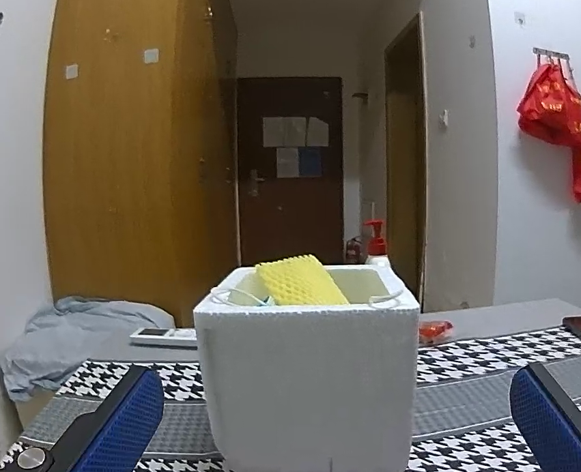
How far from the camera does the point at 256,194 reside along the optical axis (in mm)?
4135

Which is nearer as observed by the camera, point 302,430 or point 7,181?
point 302,430

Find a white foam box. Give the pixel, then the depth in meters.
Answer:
(308, 381), 0.312 meters

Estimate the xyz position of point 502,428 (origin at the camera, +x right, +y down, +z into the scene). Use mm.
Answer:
(219, 204, 370)

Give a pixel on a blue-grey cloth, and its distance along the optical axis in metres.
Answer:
(59, 340), 1.269 metres

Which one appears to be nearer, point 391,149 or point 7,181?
point 7,181

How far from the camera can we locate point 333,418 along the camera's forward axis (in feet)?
1.031

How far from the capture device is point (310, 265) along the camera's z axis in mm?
442

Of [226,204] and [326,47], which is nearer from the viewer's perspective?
[226,204]

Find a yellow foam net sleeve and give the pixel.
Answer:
[299, 279]

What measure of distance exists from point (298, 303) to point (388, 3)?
124.73 inches

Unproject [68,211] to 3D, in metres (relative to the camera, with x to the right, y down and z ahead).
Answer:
(-0.923, -0.103, 1.571)

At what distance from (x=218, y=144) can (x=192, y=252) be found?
3.920 ft

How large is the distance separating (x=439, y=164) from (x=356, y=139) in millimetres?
2069

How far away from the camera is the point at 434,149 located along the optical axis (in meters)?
2.163

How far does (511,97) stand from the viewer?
146.5 cm

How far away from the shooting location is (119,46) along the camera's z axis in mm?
1492

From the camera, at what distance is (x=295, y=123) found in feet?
13.331

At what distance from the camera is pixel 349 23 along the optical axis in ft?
12.483

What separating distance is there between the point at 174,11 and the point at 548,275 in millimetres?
1919
